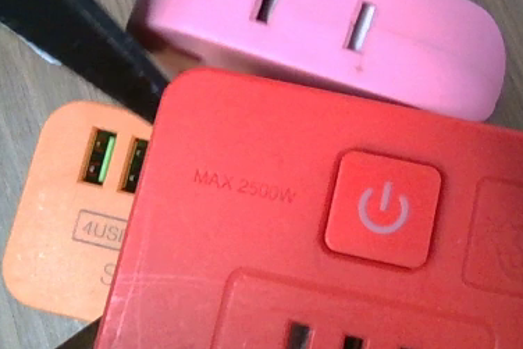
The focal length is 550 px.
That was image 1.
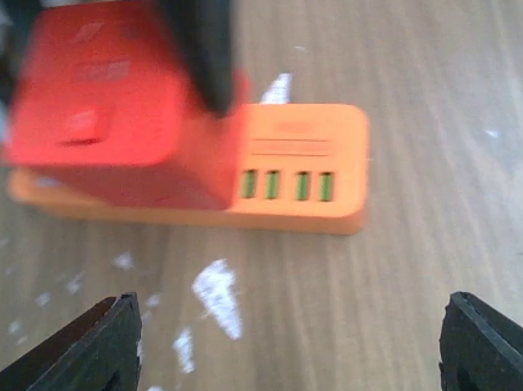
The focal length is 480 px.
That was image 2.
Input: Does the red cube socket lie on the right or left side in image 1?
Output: right
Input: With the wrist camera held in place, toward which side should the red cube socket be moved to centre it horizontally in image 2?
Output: right
